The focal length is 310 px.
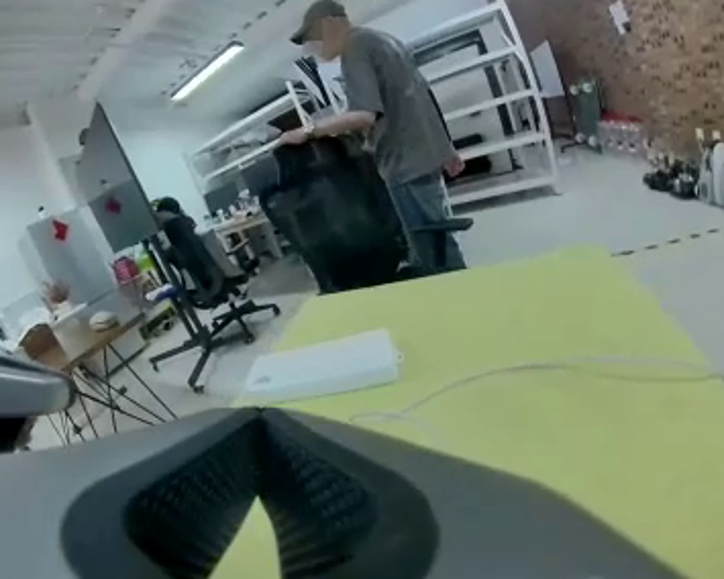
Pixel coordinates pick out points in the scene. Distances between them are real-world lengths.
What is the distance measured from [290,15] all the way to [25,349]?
3.960 meters

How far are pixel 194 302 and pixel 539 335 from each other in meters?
2.168

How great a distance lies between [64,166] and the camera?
195.1 cm

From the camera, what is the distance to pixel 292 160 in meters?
1.056

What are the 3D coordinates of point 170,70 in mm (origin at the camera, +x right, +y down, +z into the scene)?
(-2180, -2709, 2676)

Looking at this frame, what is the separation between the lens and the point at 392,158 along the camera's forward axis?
48.31 inches

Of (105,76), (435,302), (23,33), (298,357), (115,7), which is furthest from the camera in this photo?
(105,76)

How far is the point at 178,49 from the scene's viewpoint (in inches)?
94.97

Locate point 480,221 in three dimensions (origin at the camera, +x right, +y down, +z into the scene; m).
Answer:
(1.143, -0.622, 2.957)

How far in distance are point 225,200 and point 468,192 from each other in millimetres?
2916

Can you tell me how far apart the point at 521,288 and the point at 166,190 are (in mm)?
4018

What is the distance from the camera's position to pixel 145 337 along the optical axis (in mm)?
2595

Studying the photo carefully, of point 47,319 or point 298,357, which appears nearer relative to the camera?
point 298,357

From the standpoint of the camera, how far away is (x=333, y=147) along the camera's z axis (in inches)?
45.53

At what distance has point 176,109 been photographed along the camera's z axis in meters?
3.369

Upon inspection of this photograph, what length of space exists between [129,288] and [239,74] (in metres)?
3.348

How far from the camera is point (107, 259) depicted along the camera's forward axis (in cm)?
233.3

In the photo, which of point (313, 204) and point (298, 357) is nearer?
point (298, 357)

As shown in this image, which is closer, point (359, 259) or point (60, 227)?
point (359, 259)

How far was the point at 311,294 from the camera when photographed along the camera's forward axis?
2.626 m

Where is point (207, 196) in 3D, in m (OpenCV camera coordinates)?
(-1.983, -1.218, 3.530)

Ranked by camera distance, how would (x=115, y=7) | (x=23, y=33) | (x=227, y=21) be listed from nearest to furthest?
1. (x=23, y=33)
2. (x=115, y=7)
3. (x=227, y=21)

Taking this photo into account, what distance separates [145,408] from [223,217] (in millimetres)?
2545
